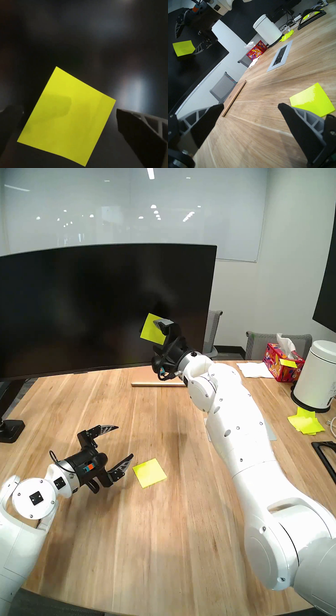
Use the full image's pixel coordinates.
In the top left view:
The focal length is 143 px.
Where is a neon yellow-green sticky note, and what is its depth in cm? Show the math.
Location: (66, 116)
Endpoints: (51, 153), (86, 84)
Size in pixels = sqrt((86 - 51)**2 + (153 - 84)**2) = 77 px
Physical size ~ 7.9 cm
Depth = focal length * physical size / size in pixels = 143 * 7.9 / 77 = 14.7 cm
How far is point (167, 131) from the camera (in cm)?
7.2
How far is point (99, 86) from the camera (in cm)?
15.3
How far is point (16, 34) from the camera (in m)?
0.15
